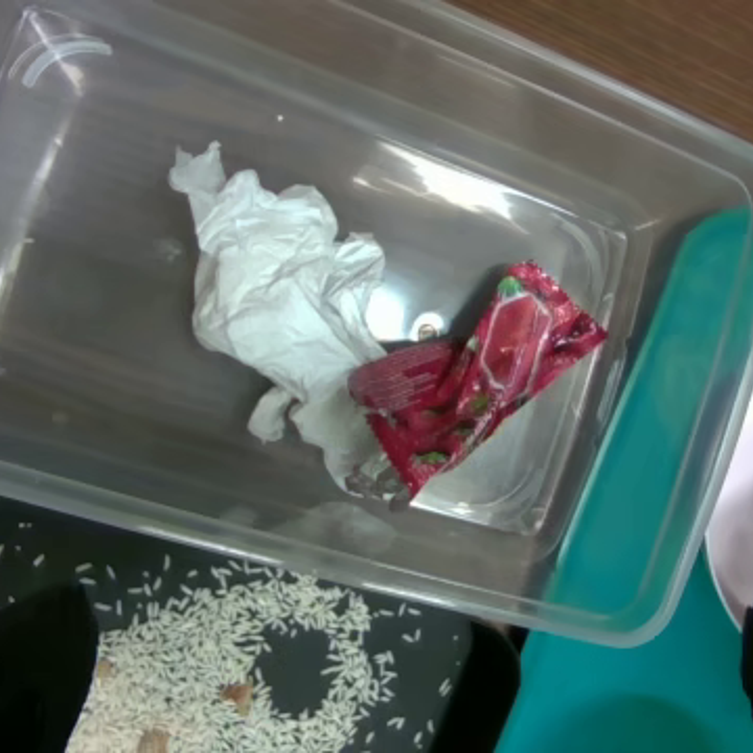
**Range to the white tissue?**
The depth of the white tissue is 26.2 cm.

**which way to nudge the arm for the red wrapper, left or right**
From the hand's current position, the red wrapper is to the right.

**For alignment with the white tissue, would you move the gripper left or right?**
The white tissue lies to the gripper's left.

**Is the red wrapper still farther away than 8 cm along the line the tool tip is pointing?**
yes

